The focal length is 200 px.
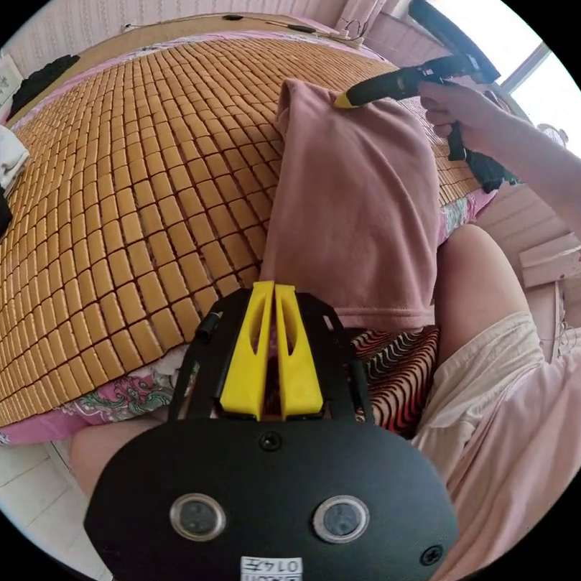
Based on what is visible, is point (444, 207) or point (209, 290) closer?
point (209, 290)

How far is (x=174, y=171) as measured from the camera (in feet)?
0.644

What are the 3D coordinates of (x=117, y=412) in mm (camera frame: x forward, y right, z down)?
(154, -196, 145)

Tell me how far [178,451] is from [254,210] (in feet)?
0.727

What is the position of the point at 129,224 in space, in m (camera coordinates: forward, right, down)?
(0.172, -0.178, -0.072)

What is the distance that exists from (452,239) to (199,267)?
479mm

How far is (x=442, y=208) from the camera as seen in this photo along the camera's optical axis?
33.0 centimetres

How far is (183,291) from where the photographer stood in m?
0.178

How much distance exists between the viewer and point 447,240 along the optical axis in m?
0.360

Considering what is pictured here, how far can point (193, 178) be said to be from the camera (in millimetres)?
202

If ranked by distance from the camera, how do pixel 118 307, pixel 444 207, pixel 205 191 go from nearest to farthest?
pixel 118 307 → pixel 205 191 → pixel 444 207

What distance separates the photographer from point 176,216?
7.49 inches

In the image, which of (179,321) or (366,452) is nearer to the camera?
(366,452)

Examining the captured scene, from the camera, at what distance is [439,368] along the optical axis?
0.740 ft

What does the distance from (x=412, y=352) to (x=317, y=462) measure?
271 millimetres

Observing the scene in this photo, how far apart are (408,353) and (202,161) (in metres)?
0.378

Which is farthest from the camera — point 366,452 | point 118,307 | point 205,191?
point 205,191

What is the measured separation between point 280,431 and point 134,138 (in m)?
0.371

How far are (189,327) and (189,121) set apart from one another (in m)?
0.303

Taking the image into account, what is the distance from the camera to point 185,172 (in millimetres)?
200

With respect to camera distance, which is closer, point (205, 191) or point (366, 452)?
point (366, 452)

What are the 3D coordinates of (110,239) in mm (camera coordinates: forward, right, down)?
(162, -197, -54)

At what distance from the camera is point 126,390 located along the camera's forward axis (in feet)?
0.504
